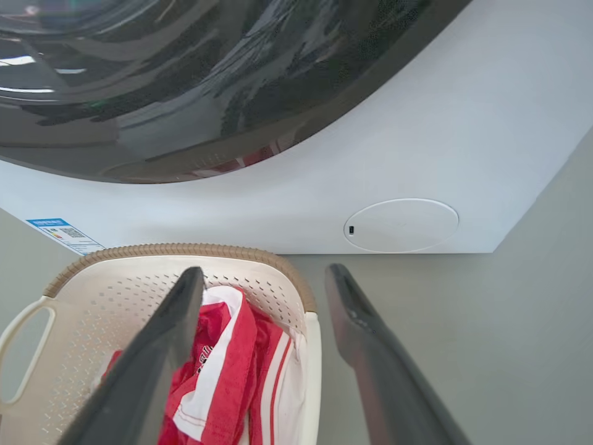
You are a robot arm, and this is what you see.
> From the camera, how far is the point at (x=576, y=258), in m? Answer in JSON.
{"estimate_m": 0.389}
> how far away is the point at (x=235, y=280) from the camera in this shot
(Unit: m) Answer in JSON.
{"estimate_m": 0.321}
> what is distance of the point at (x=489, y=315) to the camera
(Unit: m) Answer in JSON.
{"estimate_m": 0.367}
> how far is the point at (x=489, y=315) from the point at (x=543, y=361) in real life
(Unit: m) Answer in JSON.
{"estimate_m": 0.063}
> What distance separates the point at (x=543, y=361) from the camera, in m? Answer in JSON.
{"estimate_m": 0.337}
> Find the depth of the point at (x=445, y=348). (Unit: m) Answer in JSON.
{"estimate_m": 0.354}
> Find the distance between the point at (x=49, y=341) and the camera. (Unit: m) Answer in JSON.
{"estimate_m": 0.306}
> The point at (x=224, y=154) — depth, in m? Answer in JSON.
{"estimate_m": 0.210}
